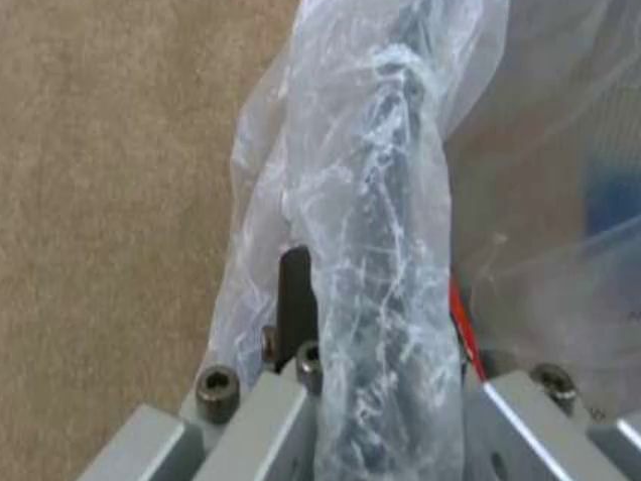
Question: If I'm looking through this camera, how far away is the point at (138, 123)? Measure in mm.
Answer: 523 mm

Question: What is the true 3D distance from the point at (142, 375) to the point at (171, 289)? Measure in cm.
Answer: 6.8 cm

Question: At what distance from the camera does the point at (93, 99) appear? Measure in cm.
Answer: 51.3 cm

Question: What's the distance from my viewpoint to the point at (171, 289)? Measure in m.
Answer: 0.476 m

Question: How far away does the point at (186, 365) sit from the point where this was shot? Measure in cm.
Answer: 45.7 cm

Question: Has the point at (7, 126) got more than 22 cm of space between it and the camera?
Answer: Yes

